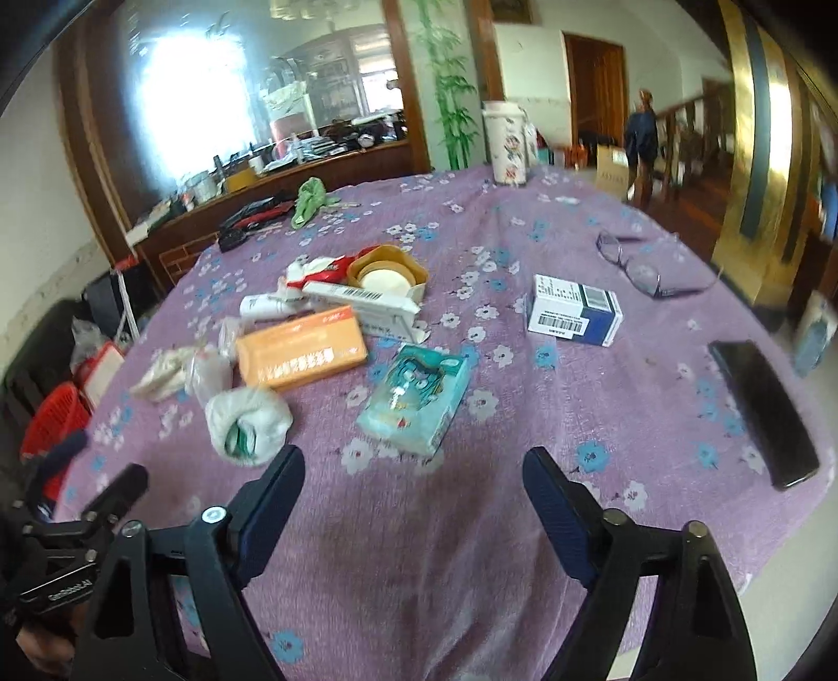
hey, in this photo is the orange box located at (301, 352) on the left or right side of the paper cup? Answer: left
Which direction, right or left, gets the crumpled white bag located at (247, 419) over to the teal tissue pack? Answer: right
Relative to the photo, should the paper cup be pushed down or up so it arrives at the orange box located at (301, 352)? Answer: down
